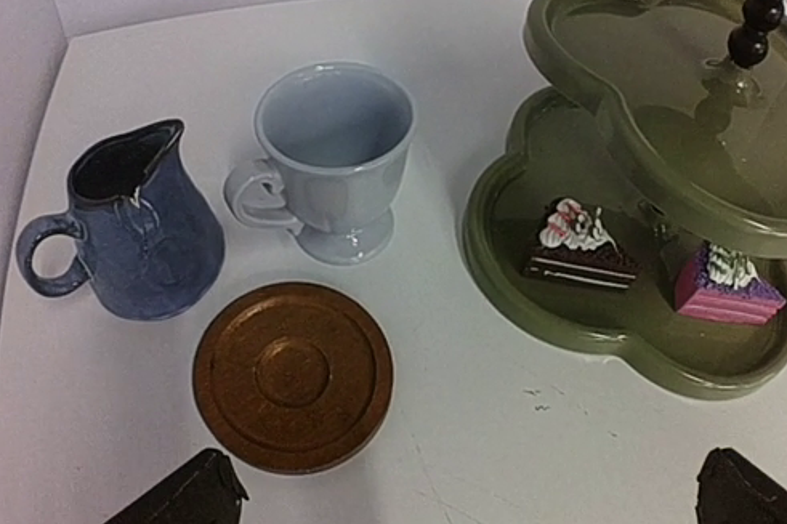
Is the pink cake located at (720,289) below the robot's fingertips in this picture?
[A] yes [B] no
[B]
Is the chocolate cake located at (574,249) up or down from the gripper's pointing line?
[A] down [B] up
[A]
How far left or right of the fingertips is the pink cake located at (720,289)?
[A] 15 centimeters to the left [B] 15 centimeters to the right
[B]
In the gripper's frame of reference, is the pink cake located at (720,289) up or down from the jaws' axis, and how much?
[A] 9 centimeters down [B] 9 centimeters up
[A]
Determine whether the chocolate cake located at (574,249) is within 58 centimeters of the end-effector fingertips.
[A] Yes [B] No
[A]
